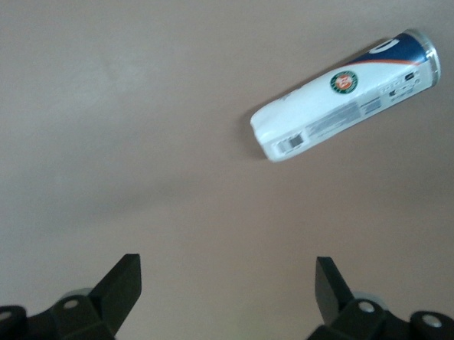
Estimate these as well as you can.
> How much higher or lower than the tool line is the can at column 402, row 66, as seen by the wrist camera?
152 millimetres up in the wrist view.
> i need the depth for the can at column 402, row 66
The camera is 324 millimetres from the can at column 402, row 66.
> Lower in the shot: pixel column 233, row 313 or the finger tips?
Pixel column 233, row 313 is lower in the shot.
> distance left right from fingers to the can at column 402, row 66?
181 millimetres to the right, roughly.
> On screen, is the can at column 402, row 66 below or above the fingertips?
The can at column 402, row 66 appears above the fingertips in the picture.
